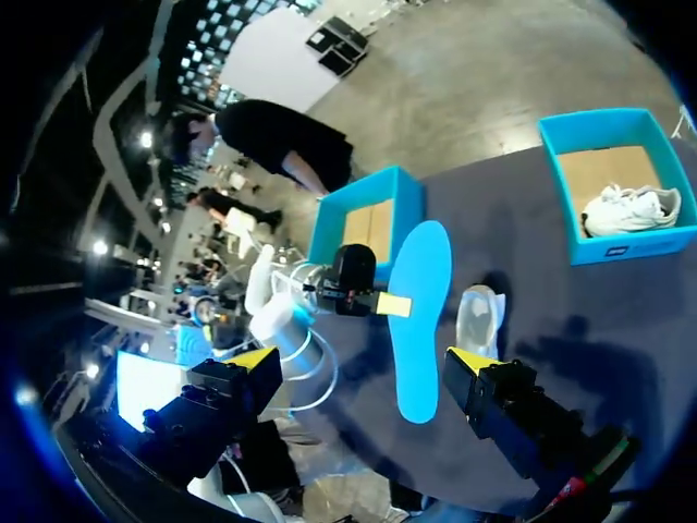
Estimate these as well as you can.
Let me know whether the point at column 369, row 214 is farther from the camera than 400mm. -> yes
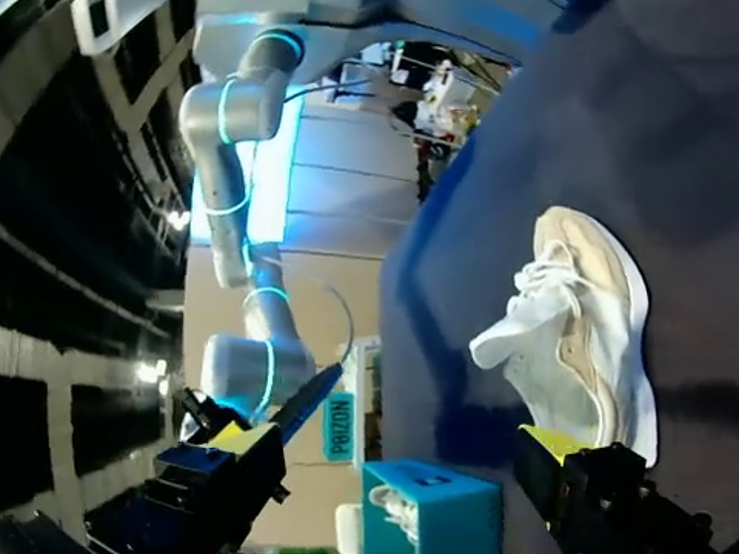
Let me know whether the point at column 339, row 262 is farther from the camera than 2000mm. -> yes
